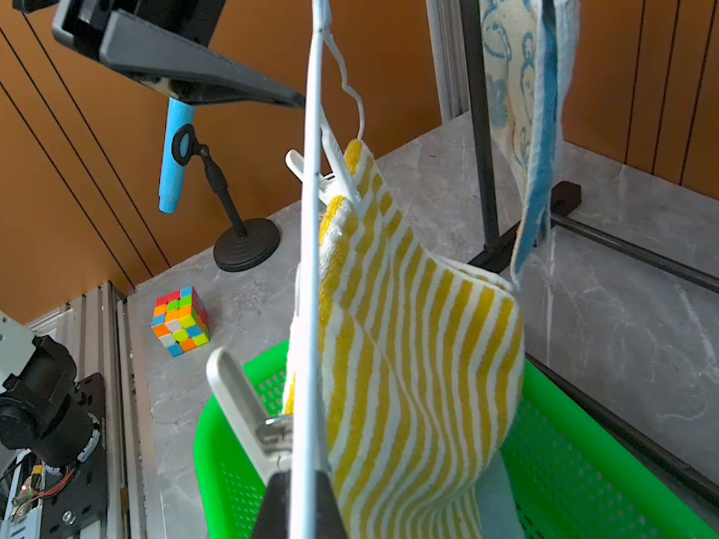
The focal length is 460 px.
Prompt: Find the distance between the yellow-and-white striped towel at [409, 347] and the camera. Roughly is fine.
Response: roughly 26 centimetres

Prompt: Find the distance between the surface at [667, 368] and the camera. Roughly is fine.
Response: roughly 47 centimetres

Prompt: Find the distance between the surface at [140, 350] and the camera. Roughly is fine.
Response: roughly 63 centimetres

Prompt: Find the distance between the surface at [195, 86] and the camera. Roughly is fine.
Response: roughly 21 centimetres

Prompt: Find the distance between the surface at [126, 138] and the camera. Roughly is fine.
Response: roughly 67 centimetres

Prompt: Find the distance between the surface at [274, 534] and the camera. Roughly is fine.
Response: roughly 8 centimetres

